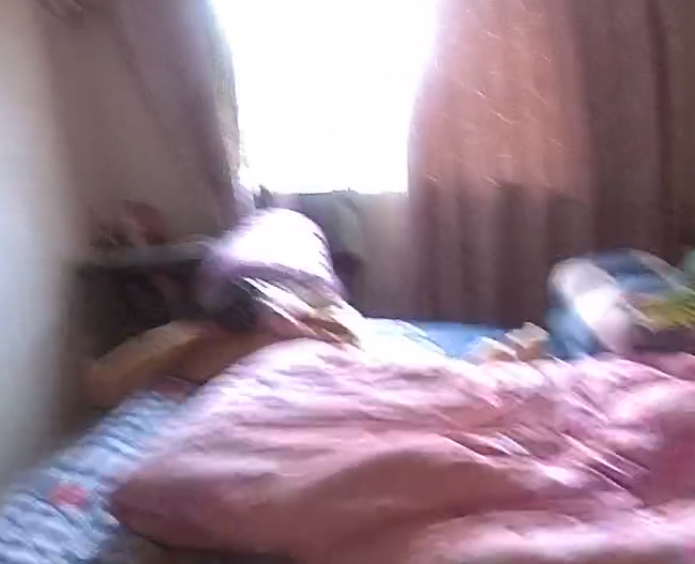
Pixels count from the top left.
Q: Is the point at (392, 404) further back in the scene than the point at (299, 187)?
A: no
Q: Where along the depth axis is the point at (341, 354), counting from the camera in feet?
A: 5.1
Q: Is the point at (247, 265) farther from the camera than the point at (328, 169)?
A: no
